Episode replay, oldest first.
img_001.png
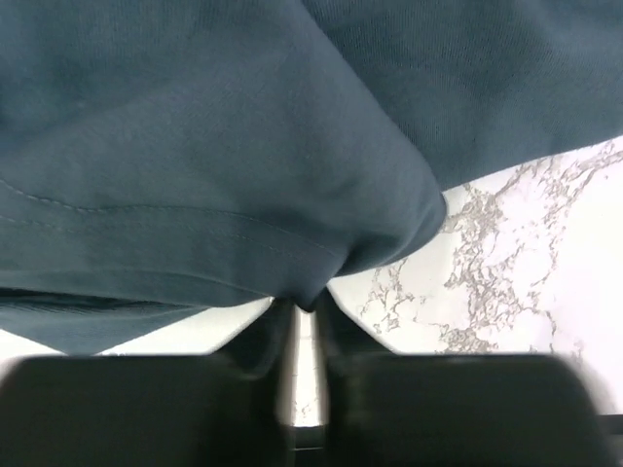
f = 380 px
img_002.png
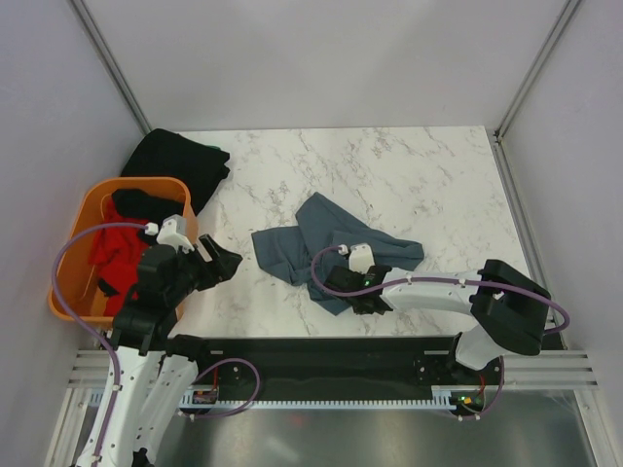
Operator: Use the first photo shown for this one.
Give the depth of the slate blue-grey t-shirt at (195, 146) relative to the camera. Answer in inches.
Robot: Roughly 3.4in
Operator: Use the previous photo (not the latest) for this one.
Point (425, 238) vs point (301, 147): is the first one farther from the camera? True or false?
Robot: True
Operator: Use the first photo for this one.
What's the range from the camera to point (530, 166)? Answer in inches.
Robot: Roughly 6.2in
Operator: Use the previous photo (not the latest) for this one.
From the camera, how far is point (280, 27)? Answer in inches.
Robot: Roughly 3.1in
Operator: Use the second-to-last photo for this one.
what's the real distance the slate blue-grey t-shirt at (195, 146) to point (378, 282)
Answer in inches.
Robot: Roughly 4.1in
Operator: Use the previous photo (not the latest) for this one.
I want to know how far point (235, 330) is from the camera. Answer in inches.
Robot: Roughly 6.3in
